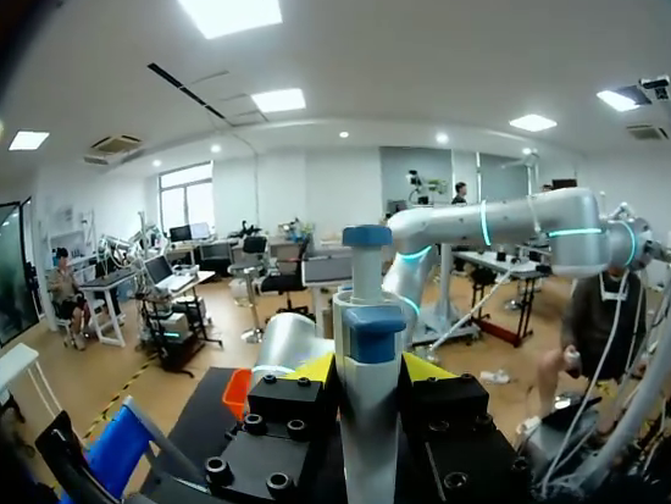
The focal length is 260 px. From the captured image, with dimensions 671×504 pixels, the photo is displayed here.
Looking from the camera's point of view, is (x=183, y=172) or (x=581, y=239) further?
(x=183, y=172)

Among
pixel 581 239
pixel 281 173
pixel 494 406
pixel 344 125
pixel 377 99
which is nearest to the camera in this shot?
pixel 581 239

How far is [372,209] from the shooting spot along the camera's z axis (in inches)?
209.46

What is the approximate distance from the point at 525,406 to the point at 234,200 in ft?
18.751

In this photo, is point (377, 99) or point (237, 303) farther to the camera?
point (377, 99)

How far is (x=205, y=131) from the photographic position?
11.233 ft

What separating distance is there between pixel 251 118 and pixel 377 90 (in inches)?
72.33

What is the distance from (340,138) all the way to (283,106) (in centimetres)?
185.4

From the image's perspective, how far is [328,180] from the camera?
17.064ft

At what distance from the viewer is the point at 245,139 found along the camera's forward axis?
4.018 metres

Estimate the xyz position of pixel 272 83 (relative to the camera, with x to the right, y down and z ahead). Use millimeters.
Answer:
(-724, -1790, 2296)

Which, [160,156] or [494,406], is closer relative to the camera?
[494,406]

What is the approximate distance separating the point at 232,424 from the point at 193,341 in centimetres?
228.0

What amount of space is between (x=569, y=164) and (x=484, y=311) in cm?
504.6

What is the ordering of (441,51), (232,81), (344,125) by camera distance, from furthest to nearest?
(344,125)
(232,81)
(441,51)

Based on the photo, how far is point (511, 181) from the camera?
5252 mm

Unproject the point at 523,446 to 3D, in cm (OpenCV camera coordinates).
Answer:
(78.1, 84.9, 65.0)

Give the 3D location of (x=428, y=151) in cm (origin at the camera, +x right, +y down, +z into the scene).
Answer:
(202.1, -224.8, 519.1)

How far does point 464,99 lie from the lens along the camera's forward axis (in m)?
2.634

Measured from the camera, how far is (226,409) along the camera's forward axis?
58.8 centimetres

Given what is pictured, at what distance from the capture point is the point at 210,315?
3.161 meters

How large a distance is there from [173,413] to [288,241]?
10.181 feet

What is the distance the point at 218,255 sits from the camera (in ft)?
16.761
